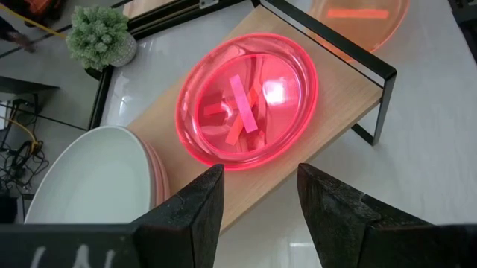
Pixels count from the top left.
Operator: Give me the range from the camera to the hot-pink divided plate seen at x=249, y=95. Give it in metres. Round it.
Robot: 0.26
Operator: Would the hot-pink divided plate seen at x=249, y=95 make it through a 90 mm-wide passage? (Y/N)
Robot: N.
